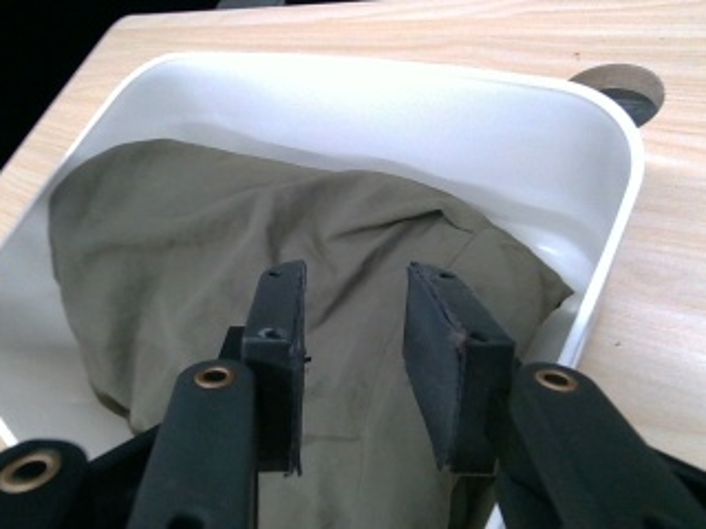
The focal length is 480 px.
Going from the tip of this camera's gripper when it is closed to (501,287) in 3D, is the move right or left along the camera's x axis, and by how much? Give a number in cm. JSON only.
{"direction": "right", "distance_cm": 5.6}

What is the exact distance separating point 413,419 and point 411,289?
6.1 centimetres

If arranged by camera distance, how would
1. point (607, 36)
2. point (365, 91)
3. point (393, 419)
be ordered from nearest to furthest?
point (393, 419) < point (365, 91) < point (607, 36)

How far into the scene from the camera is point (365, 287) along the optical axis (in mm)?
204

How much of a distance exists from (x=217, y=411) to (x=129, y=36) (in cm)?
58.0

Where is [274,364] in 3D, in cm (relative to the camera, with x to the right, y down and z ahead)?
(-1.2, 1.5, 7.2)

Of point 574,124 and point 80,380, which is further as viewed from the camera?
point 80,380

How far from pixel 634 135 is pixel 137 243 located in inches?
8.05

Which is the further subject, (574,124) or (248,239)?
(248,239)

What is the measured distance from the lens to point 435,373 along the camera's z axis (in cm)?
8.4

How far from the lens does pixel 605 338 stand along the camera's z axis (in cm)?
20.9

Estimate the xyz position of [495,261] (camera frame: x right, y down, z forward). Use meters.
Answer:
(0.053, -0.001, 0.186)

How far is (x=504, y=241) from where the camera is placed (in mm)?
192

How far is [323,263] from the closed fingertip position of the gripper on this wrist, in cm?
10.1

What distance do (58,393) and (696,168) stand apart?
32.5cm

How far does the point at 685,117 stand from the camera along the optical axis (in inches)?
9.40

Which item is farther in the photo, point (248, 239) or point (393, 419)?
point (248, 239)

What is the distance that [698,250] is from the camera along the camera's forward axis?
21.2cm

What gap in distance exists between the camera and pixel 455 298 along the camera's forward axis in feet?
0.287

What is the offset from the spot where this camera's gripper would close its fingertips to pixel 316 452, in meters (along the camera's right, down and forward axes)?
(-0.011, 0.058, 0.049)

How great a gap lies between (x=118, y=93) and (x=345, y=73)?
0.151 m

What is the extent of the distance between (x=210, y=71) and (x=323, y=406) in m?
0.199

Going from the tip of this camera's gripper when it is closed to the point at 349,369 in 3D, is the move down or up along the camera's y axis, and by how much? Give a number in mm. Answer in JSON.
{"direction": "down", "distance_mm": 30}

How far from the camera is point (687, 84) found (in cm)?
24.6

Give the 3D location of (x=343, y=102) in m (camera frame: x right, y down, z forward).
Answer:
(-0.005, -0.076, 0.224)

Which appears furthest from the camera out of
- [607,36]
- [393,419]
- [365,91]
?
[607,36]

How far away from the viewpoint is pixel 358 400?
158 mm
